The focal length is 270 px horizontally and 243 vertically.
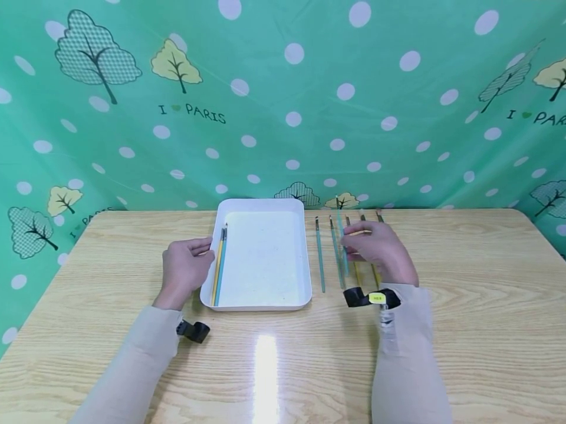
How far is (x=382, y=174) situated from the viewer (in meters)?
0.55

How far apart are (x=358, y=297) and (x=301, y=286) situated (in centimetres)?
15.0

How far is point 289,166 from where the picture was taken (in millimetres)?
526

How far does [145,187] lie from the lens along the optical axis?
1.915 ft

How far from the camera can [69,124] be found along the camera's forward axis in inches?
18.32

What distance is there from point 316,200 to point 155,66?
1.314 feet

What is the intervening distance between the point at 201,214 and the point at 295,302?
312 mm

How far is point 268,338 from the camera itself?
441 millimetres

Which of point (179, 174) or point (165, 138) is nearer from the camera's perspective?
point (165, 138)

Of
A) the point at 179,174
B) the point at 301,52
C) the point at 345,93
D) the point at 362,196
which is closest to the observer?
the point at 301,52

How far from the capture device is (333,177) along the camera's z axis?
1.815 feet

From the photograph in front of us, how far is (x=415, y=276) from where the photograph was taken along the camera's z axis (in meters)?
0.37

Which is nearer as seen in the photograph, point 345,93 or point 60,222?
point 345,93

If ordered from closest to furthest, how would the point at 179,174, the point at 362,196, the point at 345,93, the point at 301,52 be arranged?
the point at 301,52 → the point at 345,93 → the point at 179,174 → the point at 362,196

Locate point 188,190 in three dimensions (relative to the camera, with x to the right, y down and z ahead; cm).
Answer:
(-20.5, -5.0, 59.0)

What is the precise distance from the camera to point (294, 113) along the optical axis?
438 mm

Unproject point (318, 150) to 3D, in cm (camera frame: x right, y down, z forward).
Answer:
(6.4, -12.3, 49.8)

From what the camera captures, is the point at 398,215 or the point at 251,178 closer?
the point at 251,178

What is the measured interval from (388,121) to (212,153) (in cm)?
31.6

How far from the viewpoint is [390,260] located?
0.38 metres

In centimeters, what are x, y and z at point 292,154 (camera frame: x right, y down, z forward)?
(1.7, -11.8, 50.3)

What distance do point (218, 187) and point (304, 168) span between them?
0.20m

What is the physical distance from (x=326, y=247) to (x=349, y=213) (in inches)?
4.81
